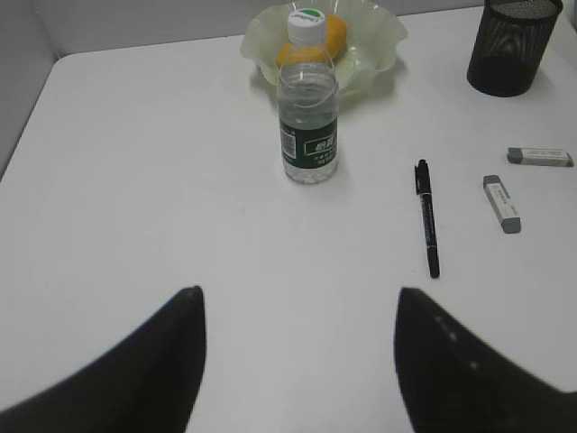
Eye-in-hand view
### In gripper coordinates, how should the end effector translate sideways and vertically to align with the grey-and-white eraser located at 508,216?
20.1cm right, 8.9cm down

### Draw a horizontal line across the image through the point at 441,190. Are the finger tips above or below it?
below

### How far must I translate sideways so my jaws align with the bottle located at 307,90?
1.2cm right

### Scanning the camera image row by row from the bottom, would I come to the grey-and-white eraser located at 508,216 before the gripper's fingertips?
no

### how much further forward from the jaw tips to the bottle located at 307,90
30.8cm

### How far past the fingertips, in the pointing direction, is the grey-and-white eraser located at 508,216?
28.9cm

